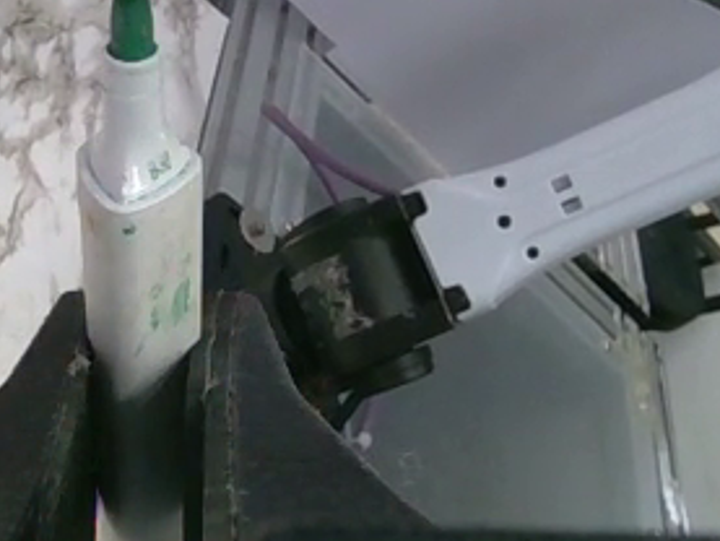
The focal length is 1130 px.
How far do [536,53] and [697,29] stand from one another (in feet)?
0.36

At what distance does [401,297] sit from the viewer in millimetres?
519

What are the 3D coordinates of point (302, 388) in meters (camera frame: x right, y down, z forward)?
(-0.030, 0.057, 0.560)

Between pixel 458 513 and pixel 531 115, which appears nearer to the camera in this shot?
pixel 458 513

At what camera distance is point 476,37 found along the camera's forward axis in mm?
822

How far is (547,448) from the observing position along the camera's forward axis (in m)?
0.89

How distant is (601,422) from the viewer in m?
0.98

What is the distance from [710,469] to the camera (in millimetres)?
2652

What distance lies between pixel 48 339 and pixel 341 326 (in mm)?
411

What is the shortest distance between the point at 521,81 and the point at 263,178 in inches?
9.58

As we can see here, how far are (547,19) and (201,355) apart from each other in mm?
725

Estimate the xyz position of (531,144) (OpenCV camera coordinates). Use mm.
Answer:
(131, -100, 898)

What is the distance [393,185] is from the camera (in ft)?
2.77

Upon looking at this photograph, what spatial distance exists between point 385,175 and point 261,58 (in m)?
0.14

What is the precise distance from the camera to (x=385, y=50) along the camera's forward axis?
0.84m

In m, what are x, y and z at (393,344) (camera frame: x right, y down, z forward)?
(0.014, 0.033, 0.525)

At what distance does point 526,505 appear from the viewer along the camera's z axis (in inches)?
32.65

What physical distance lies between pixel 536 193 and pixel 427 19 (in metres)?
0.33

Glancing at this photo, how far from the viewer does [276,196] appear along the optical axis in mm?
713
